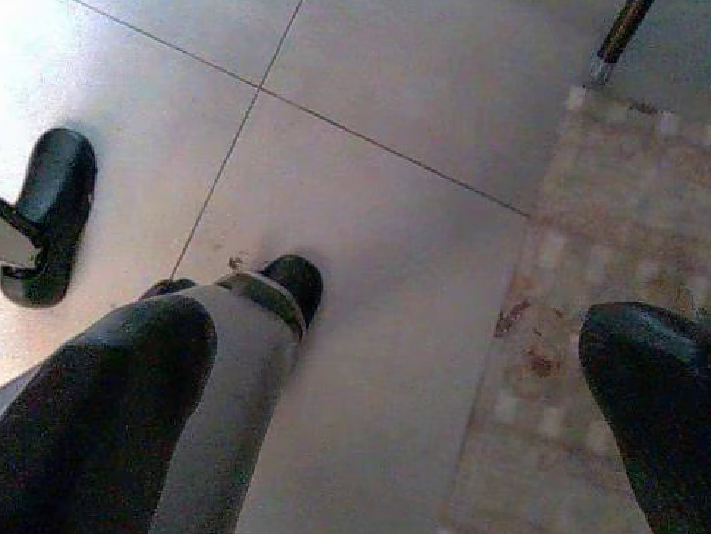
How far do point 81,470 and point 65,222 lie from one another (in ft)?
2.008

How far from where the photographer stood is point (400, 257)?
0.617 meters

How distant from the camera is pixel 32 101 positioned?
61.9 cm

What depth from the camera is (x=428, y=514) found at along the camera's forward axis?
0.632 meters

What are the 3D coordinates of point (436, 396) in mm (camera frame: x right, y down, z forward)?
(85, 136, 624)

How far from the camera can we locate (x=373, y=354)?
2.043 ft

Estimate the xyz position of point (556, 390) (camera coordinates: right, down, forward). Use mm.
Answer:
(210, 129, 620)

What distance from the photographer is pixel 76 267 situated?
2.057ft

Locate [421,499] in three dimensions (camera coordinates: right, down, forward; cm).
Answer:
(7.0, 24.6, 63.1)

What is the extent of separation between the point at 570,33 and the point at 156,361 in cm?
61.9

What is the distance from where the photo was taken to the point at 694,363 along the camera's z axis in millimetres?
75

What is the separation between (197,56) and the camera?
0.609 meters

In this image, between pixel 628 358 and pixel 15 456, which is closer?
pixel 15 456

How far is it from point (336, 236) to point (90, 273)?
264mm

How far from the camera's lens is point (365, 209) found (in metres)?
0.615

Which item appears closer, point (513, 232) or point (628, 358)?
point (628, 358)

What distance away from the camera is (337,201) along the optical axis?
0.615m

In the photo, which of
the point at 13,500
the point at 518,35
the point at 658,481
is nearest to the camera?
the point at 13,500

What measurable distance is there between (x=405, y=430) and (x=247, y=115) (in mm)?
369

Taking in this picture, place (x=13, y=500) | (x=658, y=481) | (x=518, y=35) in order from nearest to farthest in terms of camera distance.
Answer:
(x=13, y=500) < (x=658, y=481) < (x=518, y=35)

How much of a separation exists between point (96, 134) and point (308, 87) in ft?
0.752

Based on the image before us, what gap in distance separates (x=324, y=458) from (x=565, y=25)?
1.678ft

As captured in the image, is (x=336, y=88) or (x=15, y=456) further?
(x=336, y=88)
